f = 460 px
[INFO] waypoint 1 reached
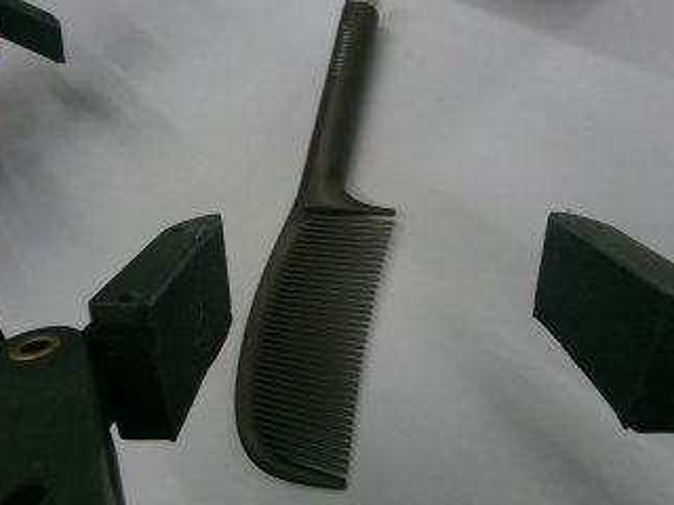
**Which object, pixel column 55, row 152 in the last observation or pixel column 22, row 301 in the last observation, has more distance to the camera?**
It's pixel column 55, row 152 in the last observation.

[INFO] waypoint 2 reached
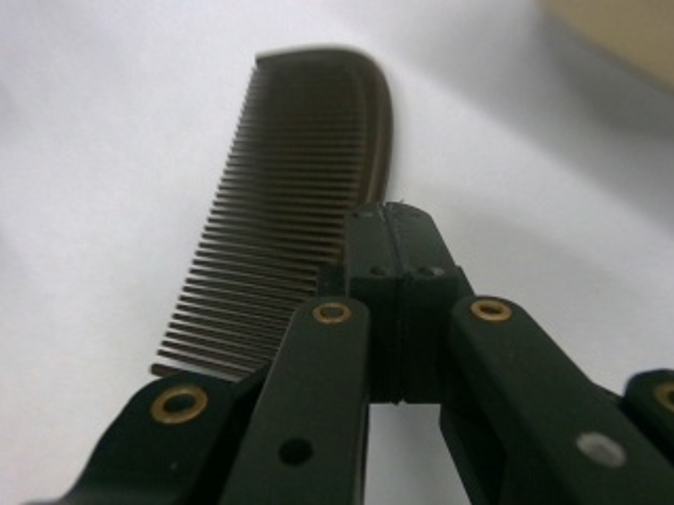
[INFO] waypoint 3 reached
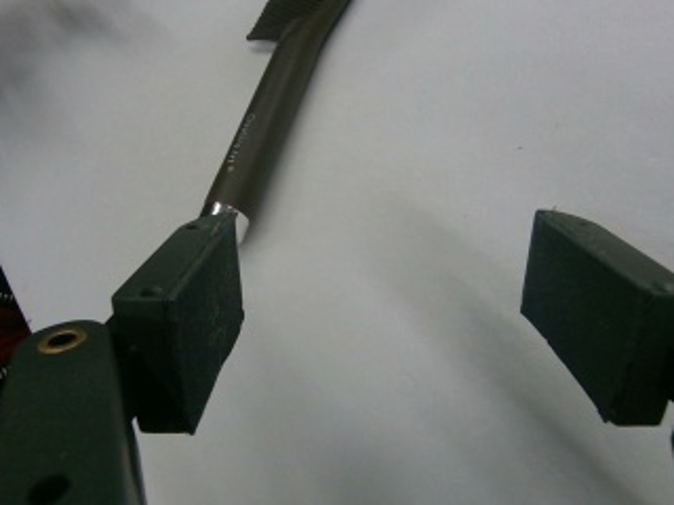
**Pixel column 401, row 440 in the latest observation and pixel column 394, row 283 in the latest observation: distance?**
Somewhere around 5.0 cm.

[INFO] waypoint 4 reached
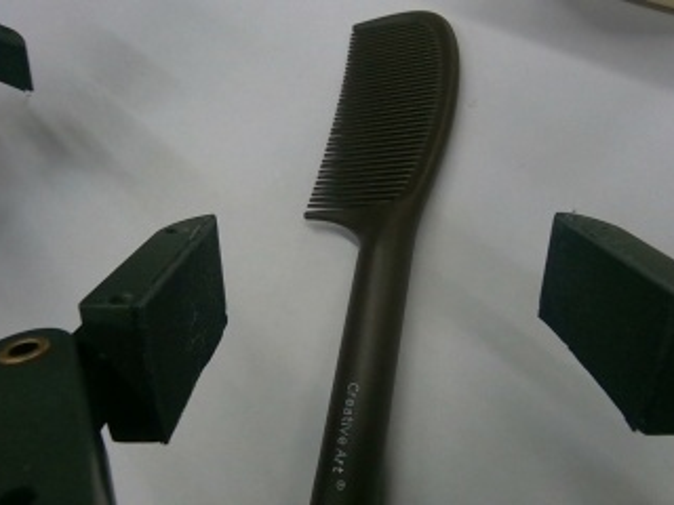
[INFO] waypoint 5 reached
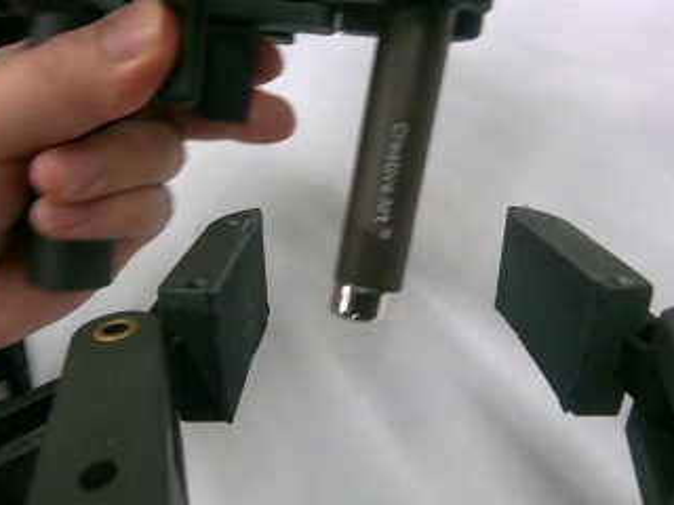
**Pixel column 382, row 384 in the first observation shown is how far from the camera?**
Somewhere near 16.5 cm.

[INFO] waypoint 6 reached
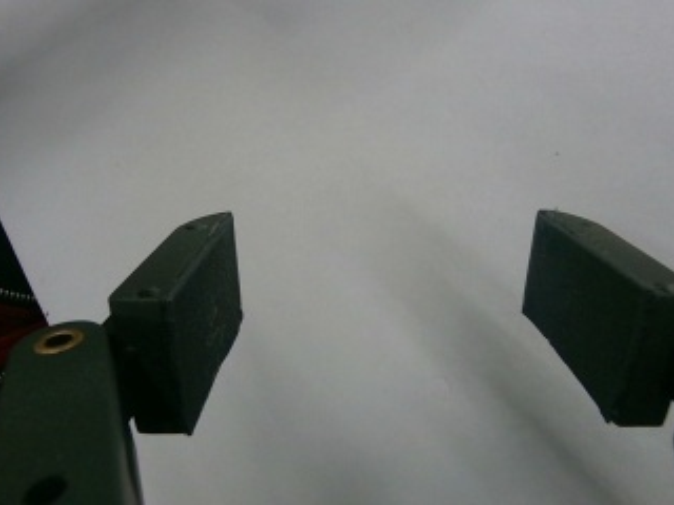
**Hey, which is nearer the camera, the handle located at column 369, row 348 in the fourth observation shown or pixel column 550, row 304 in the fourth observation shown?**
Pixel column 550, row 304 in the fourth observation shown sits closer.

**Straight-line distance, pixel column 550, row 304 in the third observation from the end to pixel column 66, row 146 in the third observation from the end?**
I'd say 26.9 cm.

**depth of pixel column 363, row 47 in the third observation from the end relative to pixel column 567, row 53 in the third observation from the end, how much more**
Estimated 3.7 cm.

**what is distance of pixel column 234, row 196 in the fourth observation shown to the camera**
Pixel column 234, row 196 in the fourth observation shown sits about 20.3 cm away.

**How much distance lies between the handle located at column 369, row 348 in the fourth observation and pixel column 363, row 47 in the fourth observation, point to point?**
About 14.2 cm.

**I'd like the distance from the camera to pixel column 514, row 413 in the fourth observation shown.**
That's 13.3 cm.

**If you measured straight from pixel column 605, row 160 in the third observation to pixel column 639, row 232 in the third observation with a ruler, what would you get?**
About 2.7 cm.

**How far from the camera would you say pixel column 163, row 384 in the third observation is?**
The depth is 7.4 cm.

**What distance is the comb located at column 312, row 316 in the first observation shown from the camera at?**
Roughly 17.9 cm from the viewpoint.

